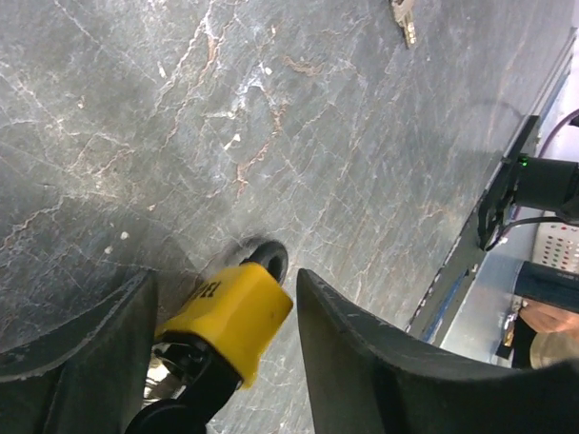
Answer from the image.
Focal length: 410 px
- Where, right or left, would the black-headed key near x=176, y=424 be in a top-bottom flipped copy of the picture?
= left
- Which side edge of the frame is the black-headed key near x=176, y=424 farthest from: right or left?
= right
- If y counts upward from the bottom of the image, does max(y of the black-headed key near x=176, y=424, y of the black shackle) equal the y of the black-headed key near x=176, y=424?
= no
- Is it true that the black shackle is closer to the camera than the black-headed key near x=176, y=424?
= no
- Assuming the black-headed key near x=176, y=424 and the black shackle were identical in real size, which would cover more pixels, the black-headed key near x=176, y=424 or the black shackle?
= the black-headed key
